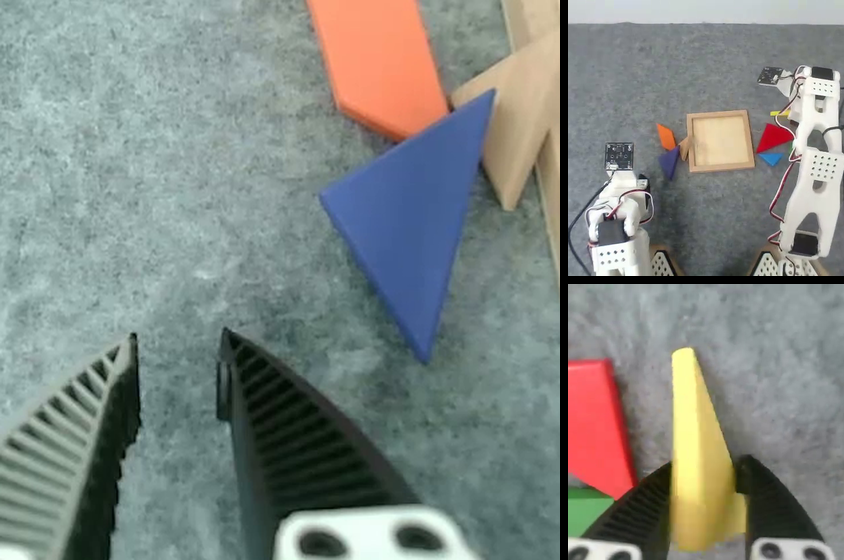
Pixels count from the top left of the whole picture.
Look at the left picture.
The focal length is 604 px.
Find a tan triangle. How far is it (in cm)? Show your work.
Pixel: (527, 101)
Edges: (475, 76), (556, 114)
Size in the image = √((556 − 475)² + (114 − 76)²) = 89 px
Actual size ≈ 2.2 cm
Depth = focal length × actual size ÷ size in the image = 604 × 2.2 ÷ 89 = 14.9 cm
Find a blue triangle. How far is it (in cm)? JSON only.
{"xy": [417, 217], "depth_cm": 14.3}
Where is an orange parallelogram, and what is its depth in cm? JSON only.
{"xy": [370, 37], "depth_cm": 15.6}
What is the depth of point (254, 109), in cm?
16.5
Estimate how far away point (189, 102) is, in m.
0.17
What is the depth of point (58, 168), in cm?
16.3
